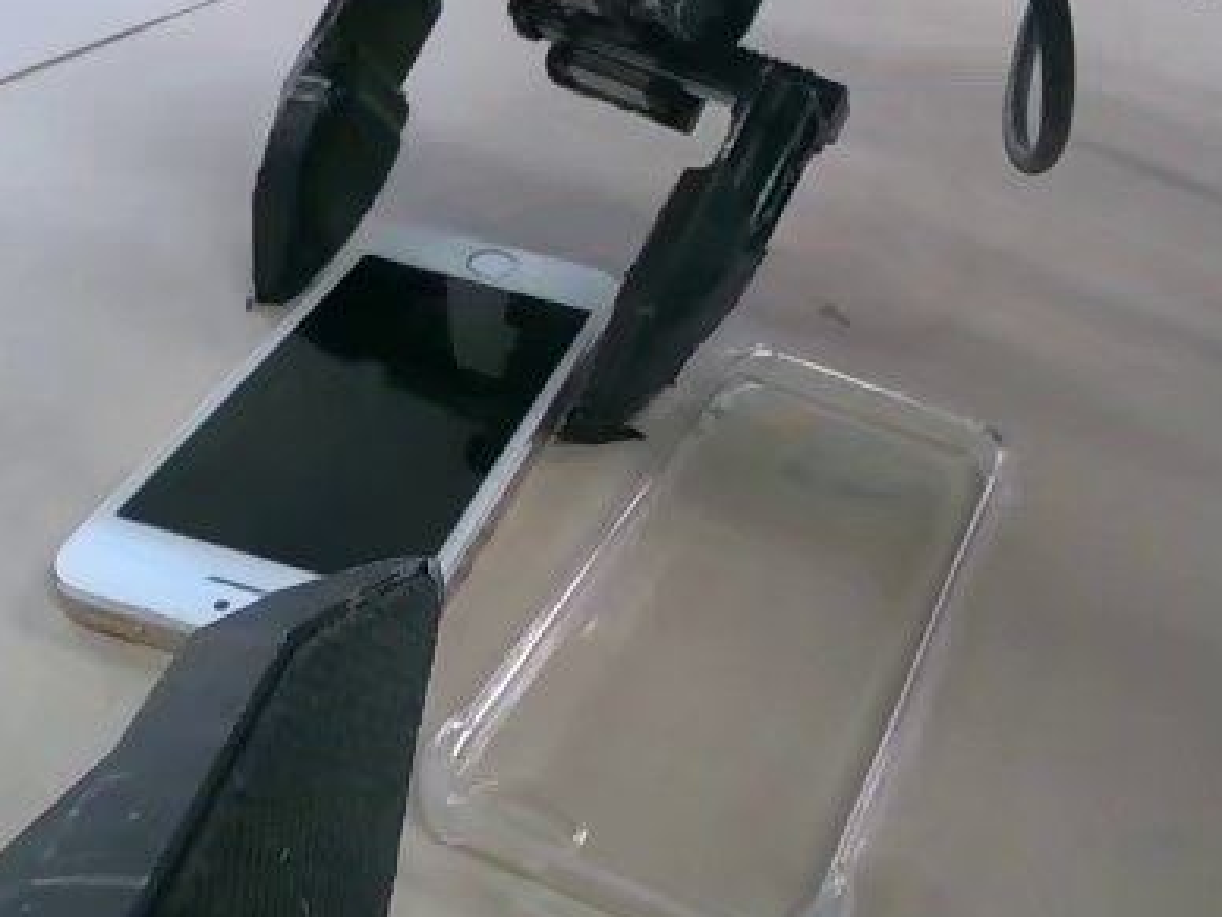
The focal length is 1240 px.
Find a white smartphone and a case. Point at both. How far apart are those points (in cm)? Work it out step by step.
White smartphone: at (354, 404), depth ≈ 20.7 cm
Case: at (675, 757), depth ≈ 16.4 cm
Gap across the image ≈ 7.7 cm
Depth gap = 20.7 − 16.4 = 4.3 cm
Total distance = √(gap across the image² + depth gap²) = √(7.7² + 4.3²) = 8.8 cm
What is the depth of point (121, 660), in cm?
15.9
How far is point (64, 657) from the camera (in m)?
0.158
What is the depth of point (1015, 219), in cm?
30.0
